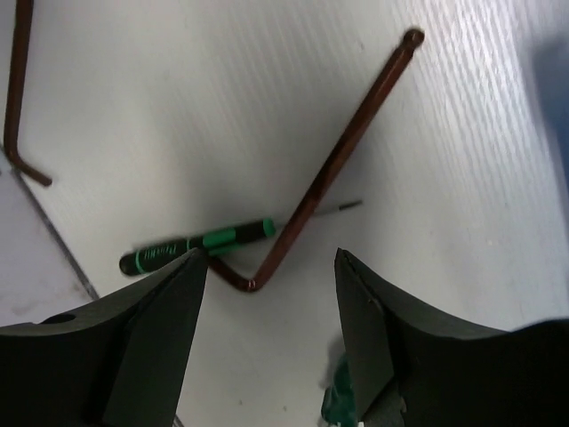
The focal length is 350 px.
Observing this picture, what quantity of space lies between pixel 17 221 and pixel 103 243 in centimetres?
7.1

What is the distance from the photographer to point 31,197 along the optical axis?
0.769ft

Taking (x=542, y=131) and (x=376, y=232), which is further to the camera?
(x=376, y=232)

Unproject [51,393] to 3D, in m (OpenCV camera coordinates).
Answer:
(-0.038, 0.029, 0.056)

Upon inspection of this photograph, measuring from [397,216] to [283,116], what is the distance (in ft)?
0.24

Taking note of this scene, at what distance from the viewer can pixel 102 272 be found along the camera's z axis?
0.801ft

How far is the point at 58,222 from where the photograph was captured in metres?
0.24

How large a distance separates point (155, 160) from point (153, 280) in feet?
0.36

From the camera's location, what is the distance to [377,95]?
0.15 meters

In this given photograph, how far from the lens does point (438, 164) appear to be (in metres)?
0.16

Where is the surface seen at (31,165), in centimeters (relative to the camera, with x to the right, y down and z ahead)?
(-16.5, -3.5, 22.4)

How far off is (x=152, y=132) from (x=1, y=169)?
12.5 cm

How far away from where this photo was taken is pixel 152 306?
0.295ft

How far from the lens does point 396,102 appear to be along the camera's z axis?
15.1 centimetres

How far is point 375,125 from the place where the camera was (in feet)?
0.52

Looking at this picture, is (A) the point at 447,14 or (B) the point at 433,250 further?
(B) the point at 433,250

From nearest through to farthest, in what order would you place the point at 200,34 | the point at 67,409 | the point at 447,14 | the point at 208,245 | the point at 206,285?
the point at 67,409 → the point at 447,14 → the point at 200,34 → the point at 208,245 → the point at 206,285

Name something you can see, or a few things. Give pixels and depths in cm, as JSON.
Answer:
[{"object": "brown L-shaped hex key", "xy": [329, 169], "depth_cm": 17.0}]
